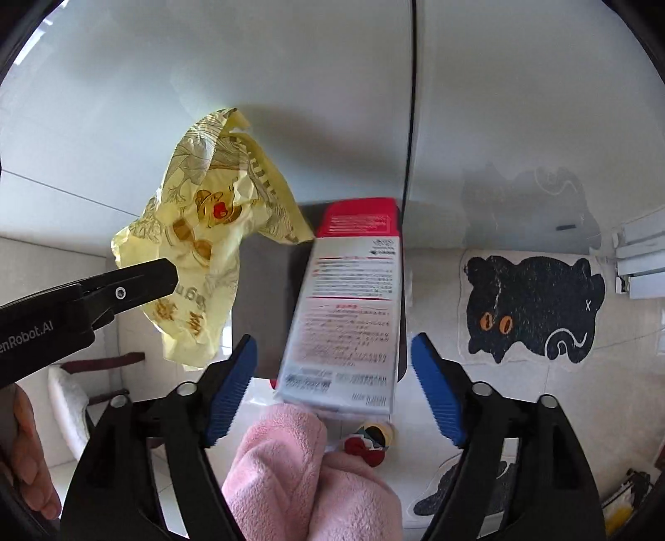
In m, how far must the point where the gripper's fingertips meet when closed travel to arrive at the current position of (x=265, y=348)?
0.191

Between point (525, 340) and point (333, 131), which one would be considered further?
point (525, 340)

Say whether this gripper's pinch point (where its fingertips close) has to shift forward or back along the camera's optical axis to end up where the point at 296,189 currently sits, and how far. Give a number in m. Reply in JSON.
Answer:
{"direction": "forward", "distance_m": 0.116}

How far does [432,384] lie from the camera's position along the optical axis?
86 mm

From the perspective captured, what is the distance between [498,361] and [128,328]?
131.9cm

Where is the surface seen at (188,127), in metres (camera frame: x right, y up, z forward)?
(-0.094, 0.096, 0.128)

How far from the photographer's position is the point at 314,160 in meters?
0.184

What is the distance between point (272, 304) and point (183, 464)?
10.58 inches

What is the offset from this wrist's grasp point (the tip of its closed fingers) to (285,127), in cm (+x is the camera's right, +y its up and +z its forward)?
(-3.0, 12.9, 1.1)

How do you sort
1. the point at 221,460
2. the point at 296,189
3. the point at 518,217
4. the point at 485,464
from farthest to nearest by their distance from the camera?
the point at 221,460, the point at 518,217, the point at 296,189, the point at 485,464

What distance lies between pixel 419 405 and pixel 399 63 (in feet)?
2.159

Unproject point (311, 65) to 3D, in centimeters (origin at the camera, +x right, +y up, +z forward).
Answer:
(-0.9, 9.6, 8.9)

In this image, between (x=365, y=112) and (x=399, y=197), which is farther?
(x=399, y=197)

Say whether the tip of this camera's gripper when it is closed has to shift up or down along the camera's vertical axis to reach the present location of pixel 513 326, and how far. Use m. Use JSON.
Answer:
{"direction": "down", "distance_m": 0.094}

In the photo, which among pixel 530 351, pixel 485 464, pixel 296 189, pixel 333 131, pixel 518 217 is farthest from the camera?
pixel 530 351

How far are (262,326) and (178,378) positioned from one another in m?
0.693

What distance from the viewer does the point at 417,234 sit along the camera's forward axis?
0.421 meters

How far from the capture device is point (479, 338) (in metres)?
0.535

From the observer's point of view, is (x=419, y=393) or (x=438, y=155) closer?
(x=438, y=155)

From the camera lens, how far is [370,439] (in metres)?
0.533

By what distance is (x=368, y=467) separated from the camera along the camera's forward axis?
1.486ft

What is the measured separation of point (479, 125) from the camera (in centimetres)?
11.9

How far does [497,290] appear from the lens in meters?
0.535

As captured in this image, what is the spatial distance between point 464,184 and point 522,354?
555mm

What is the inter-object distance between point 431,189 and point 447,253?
15.37 inches

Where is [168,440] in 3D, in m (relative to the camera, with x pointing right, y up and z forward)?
(-0.043, -0.044, 0.046)

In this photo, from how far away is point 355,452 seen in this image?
0.499 meters
